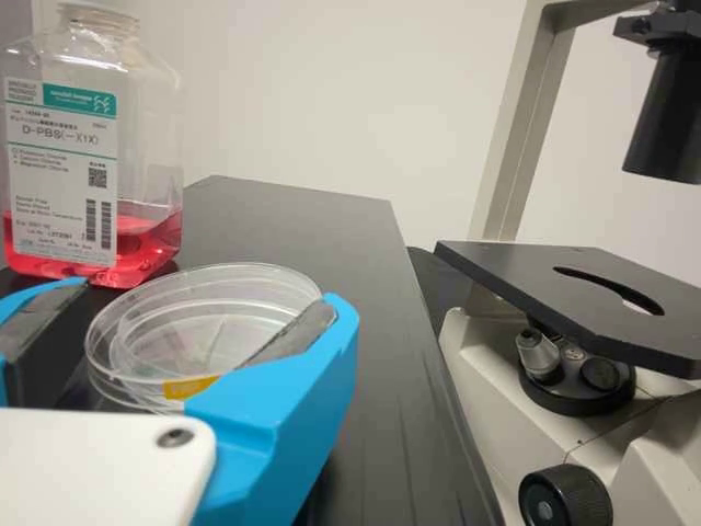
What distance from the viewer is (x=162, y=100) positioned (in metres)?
0.268

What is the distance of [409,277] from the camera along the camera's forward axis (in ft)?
1.171

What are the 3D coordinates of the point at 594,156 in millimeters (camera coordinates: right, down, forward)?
(485, -211, 962)

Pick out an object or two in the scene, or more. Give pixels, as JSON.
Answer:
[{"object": "clear lid", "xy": [209, 297]}, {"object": "petri dish", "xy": [115, 385]}]

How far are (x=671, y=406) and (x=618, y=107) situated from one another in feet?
2.735

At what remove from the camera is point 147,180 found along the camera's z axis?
26.2 cm

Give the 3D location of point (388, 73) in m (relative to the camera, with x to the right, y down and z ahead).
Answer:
(0.071, -0.361, 0.920)

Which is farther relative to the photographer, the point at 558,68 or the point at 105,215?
the point at 558,68

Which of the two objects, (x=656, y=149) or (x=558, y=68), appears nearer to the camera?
(x=656, y=149)

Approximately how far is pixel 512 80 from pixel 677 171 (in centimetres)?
16.4

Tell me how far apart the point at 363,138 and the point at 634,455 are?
2.616 ft

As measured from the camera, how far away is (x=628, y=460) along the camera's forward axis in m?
0.263

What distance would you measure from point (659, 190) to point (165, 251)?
1.001 meters

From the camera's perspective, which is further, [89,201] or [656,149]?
[656,149]

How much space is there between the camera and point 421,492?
155 millimetres

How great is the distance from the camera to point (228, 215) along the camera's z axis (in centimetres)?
45.3

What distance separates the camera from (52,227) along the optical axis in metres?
0.255

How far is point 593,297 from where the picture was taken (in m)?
0.302
